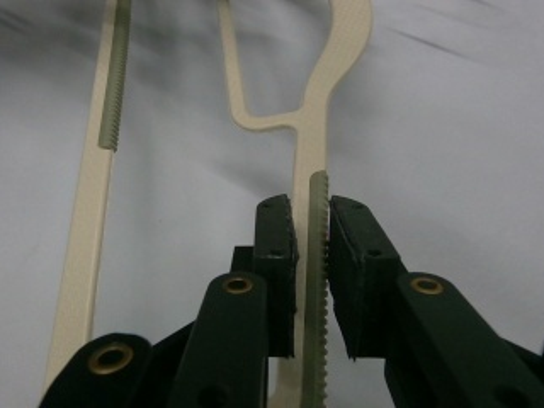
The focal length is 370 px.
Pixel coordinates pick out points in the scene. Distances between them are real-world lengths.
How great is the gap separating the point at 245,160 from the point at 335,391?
10.0 centimetres

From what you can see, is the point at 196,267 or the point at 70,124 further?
the point at 70,124

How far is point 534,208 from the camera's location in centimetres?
15.2

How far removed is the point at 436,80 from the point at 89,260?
0.17 meters

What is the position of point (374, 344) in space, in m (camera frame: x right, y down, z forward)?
(0.021, 0.028, 0.074)

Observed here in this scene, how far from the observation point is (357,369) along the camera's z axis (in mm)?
130

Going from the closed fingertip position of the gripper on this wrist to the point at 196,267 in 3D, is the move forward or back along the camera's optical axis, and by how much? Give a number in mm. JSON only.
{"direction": "forward", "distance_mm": 36}

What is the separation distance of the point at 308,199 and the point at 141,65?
0.14m

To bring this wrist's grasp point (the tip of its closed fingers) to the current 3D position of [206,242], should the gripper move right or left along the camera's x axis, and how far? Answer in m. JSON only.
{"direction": "left", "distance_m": 0.037}

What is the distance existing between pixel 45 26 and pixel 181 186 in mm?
136

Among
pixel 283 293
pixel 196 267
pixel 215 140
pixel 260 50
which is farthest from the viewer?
pixel 260 50

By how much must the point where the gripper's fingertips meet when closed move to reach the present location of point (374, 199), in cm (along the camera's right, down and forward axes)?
(3.4, -0.8, 4.5)

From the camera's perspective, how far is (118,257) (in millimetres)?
151

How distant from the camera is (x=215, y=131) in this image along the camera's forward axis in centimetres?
17.5

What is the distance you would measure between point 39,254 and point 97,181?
0.07 m

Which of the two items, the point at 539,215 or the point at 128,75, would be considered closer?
the point at 539,215

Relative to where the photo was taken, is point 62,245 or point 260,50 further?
point 260,50

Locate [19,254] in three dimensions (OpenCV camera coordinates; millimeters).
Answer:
(-105, 21, 154)

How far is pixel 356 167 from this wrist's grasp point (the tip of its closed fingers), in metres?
0.06

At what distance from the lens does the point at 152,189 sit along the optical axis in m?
0.16

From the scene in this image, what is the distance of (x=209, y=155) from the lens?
0.556 feet

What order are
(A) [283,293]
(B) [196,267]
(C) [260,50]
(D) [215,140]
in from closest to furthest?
(A) [283,293]
(B) [196,267]
(D) [215,140]
(C) [260,50]

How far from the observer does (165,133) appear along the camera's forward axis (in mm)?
175

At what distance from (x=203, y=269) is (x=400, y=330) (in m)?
0.10

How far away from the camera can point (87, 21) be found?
209 mm

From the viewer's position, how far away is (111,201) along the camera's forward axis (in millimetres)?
162

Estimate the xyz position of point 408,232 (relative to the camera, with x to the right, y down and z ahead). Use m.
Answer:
(0.056, 0.011, 0.150)
